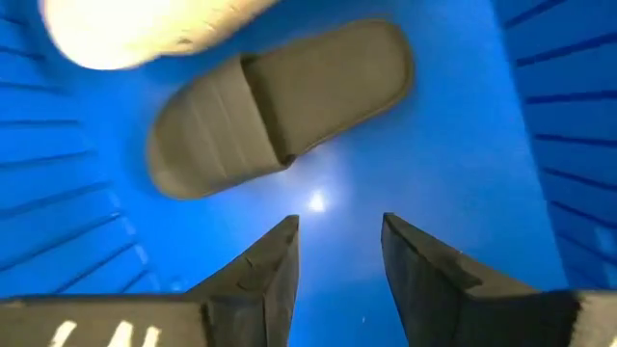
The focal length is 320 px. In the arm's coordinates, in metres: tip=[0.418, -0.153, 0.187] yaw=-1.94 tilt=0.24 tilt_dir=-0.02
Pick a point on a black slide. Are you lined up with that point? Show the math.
Black slide: at (280, 107)
Where the gripper would land: (343, 166)
Error right in the image ≈ -0.051 m
Error up in the image ≈ 0.052 m
Image right, in the arm's axes = (cos(yaw), sin(yaw)) = (cos(-1.94), sin(-1.94)) = (-0.361, -0.933)
Image up, in the arm's axes = (-sin(yaw), cos(yaw)) = (0.933, -0.361)
Move = error right × image right + error up × image up = -0.051 × (-0.361, -0.933) + 0.052 × (0.933, -0.361) = (0.067, 0.029) m
Goal = tip + move = (0.418, -0.153) + (0.067, 0.029) = (0.485, -0.124) m
Length of the move = √(0.067² + 0.029²) = 0.073 m
Lined up (within 0.02 m)? 0.073 ≥ 0.02, so no
